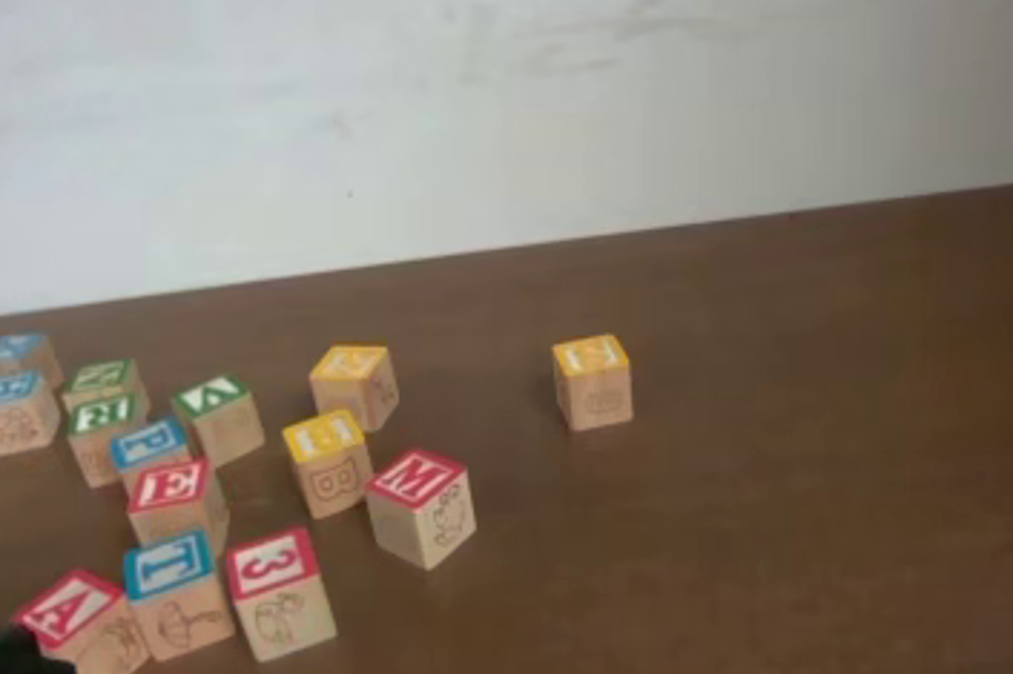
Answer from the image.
the block @ <274, 577> grip opening (centimetres): 3.0
the cube @ <179, 600> width (real) (centimetres): 3.1
the block @ <274, 577> distance from viewpoint (centimetres): 32.7
